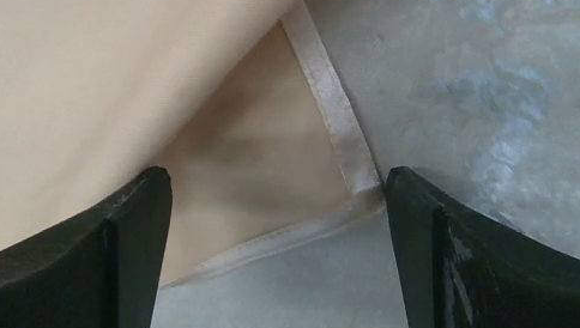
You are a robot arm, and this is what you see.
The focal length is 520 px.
the spot at pixel [231, 82] distance to camera ... 6.1 inches
the spot at pixel [31, 223] distance to camera ... 7.4 inches
the spot at pixel [14, 241] distance to camera ... 7.6 inches
the spot at pixel [460, 22] distance to camera ... 5.4 inches
the spot at pixel [218, 228] distance to camera ... 6.8 inches
the spot at pixel [470, 116] distance to camera ... 5.7 inches
estimated depth of the spot at pixel [61, 103] ... 6.7 inches
